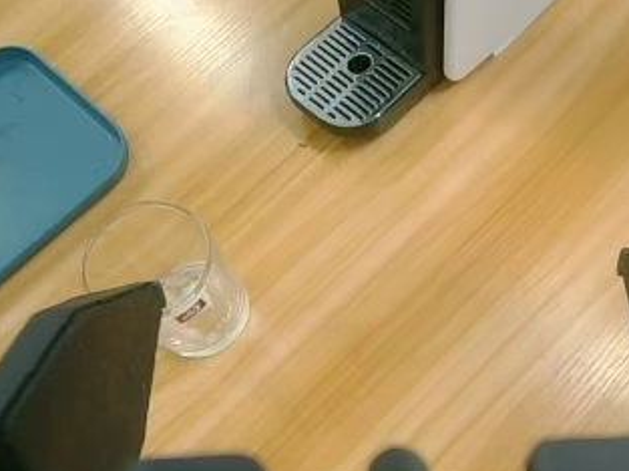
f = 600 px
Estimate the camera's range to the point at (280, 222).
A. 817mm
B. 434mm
B
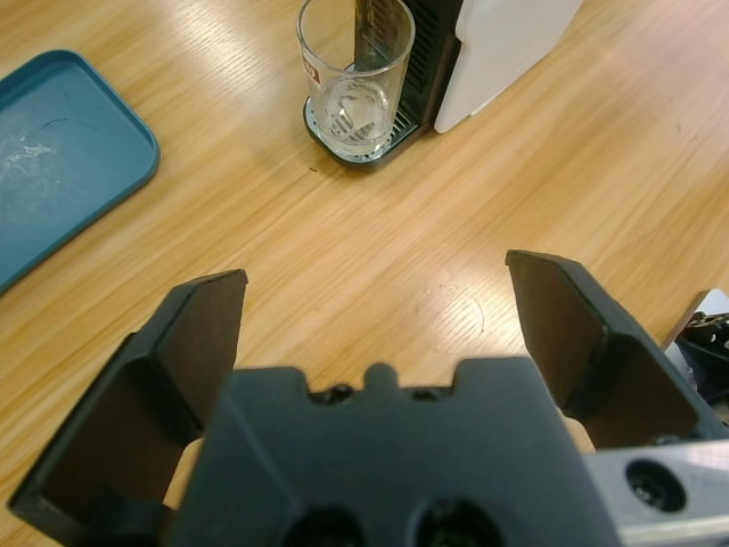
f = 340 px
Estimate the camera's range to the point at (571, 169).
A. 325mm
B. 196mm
A
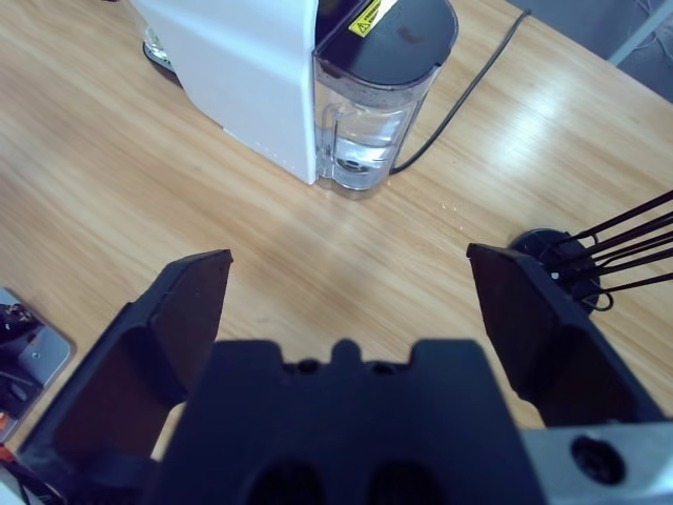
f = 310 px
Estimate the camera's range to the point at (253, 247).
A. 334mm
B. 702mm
A
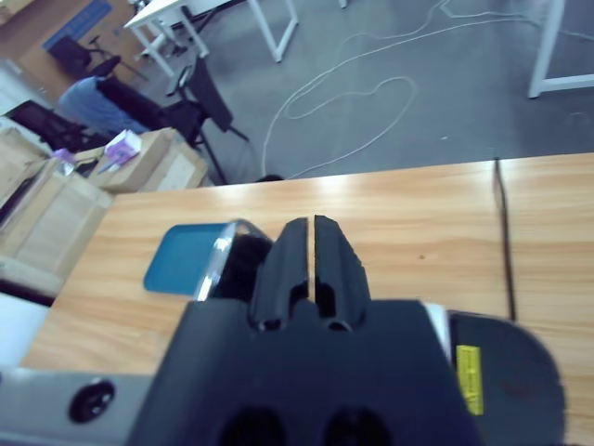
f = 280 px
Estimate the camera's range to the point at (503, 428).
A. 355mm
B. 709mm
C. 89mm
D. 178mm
D
